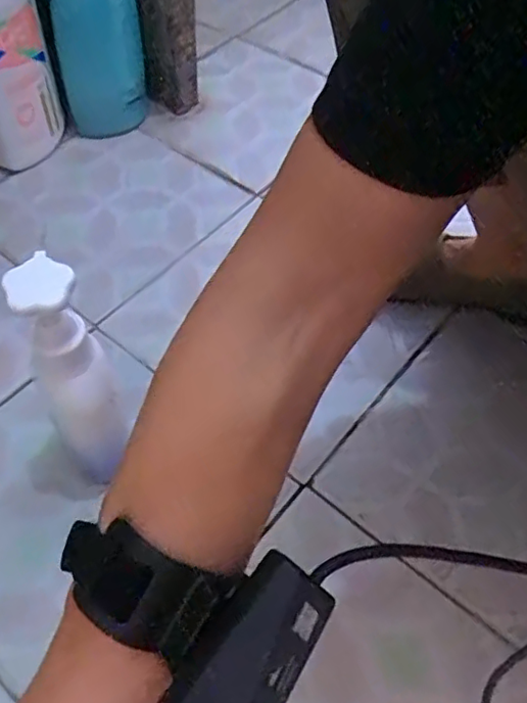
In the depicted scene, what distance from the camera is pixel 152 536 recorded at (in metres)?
0.229

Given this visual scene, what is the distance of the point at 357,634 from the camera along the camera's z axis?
0.439 m

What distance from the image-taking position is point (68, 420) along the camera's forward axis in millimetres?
391

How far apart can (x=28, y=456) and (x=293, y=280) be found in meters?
0.337

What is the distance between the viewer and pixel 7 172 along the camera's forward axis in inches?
25.35

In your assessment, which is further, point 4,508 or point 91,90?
point 91,90

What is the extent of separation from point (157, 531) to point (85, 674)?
6.0 centimetres

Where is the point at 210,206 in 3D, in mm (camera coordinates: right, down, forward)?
(-58, -158, 656)

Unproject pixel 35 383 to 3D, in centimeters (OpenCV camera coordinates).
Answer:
(-20.3, 2.9, 52.0)

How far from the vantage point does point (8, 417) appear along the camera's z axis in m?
0.500

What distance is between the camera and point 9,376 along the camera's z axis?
52.6 centimetres

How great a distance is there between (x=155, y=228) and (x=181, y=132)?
0.153 meters

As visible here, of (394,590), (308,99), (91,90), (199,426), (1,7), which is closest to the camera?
(199,426)

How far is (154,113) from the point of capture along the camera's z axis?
0.712 meters

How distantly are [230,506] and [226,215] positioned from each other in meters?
0.458

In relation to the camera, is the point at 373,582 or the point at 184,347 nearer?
the point at 184,347

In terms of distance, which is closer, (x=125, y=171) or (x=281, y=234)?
(x=281, y=234)

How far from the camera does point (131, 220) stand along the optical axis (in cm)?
64.0

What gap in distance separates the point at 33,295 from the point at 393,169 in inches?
9.44

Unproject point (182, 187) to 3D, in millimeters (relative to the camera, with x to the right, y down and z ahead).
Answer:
(-92, -183, 669)

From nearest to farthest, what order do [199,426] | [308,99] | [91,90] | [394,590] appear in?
1. [199,426]
2. [394,590]
3. [91,90]
4. [308,99]

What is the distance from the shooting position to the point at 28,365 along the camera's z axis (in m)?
0.533

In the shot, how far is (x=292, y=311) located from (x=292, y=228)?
3.2 centimetres
